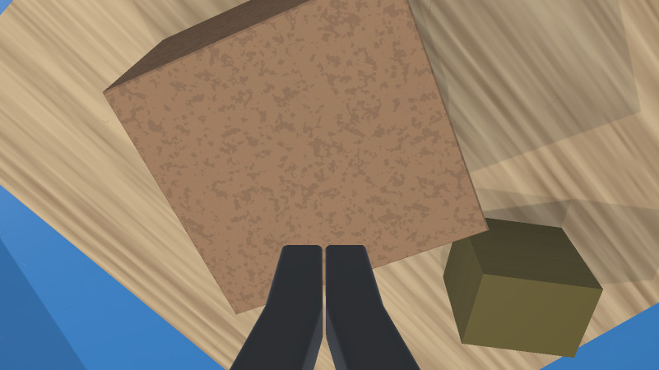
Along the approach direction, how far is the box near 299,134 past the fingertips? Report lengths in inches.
Close to 3.8 inches.
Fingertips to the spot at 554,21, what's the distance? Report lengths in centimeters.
About 21.7 centimeters from the spot at 554,21.
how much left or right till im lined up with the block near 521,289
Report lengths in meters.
I'd say 0.098 meters right.
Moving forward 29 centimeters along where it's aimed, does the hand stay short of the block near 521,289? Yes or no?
No
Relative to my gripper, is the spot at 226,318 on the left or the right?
From what I can see, left.
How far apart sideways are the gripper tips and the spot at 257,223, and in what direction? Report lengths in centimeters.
Around 2.7 centimeters left.
